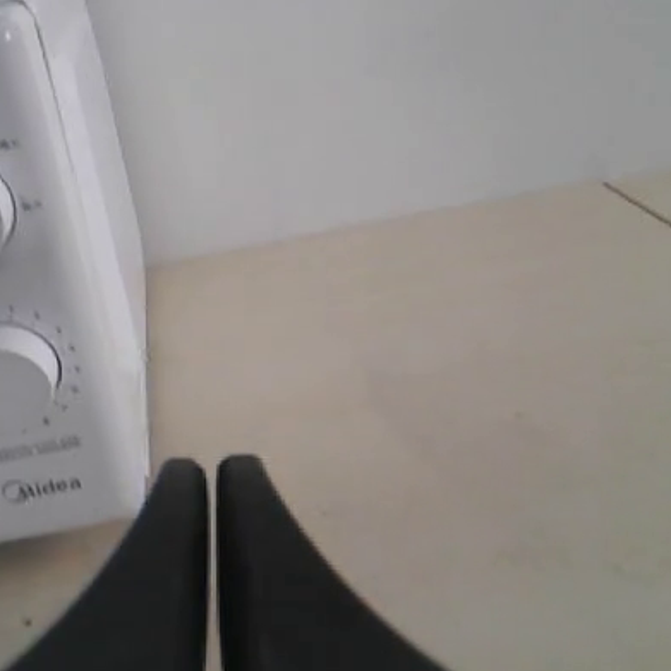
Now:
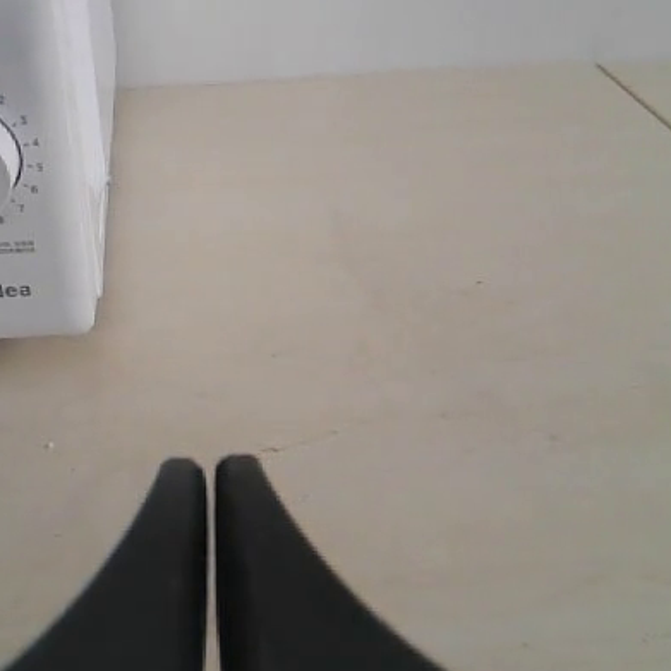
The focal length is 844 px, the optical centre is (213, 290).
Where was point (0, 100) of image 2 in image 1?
[36, 316]
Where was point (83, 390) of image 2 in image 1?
hidden
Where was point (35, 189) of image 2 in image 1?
[75, 389]
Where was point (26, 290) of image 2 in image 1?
[76, 483]
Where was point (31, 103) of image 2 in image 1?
[64, 316]
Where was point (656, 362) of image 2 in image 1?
out of view
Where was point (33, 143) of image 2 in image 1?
[69, 349]
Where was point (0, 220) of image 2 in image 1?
[46, 422]
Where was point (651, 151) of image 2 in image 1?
[668, 263]
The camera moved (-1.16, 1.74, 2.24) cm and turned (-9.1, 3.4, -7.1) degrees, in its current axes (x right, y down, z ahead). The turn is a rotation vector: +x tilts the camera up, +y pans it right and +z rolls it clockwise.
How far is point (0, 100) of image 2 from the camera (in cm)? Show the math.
In image 1: (36, 316)
Lens distortion: small
With the camera's turn undone = (36, 316) rotated by (9.1, -3.4, 7.1) degrees = (-13, 155)
Shift in y = 155 - 100 = 55 px
Pixels from centre = 155 - 290 = -135 px
Depth = (focal length * move down - pixels from centre * move ahead) / shift = (844 * 1.74 - (-135) * 2.24) / 55 = (1468.56 - (-302.4)) / 55 = 1770.96 / 55 = 32.2 cm
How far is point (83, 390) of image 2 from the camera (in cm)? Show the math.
In image 1: hidden, so can't triangulate
Depth by eye ~ 39.1 cm
